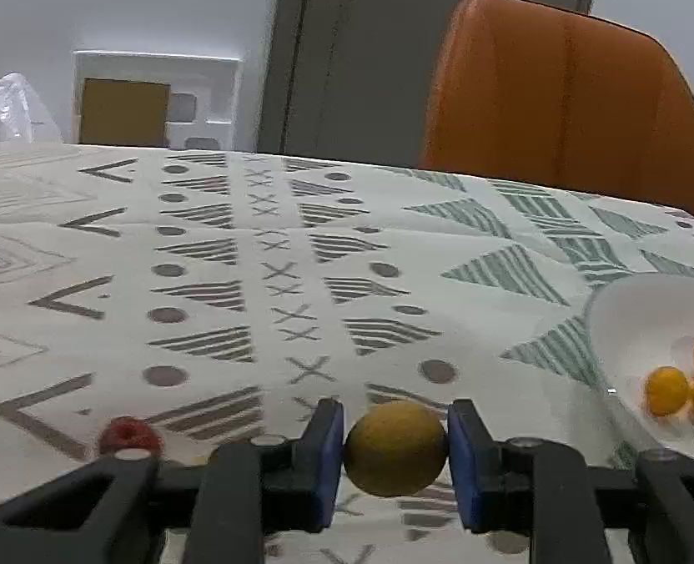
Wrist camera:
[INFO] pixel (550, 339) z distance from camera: 324 mm.
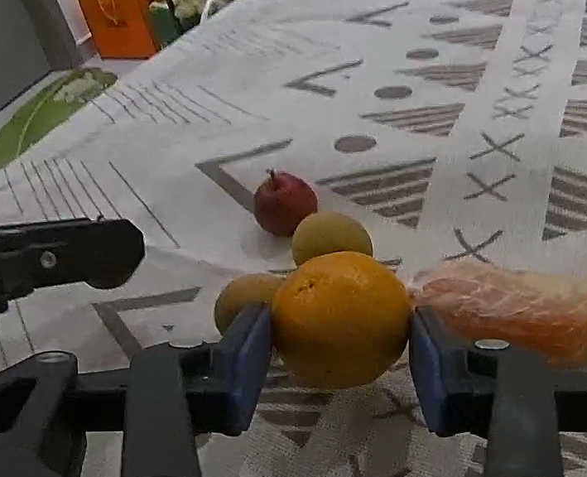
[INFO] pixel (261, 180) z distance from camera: 268 mm.
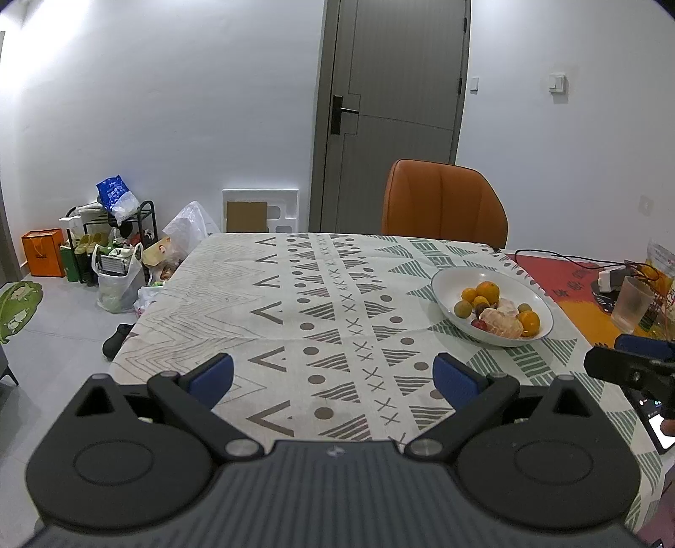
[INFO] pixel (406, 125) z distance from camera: 1667 mm.
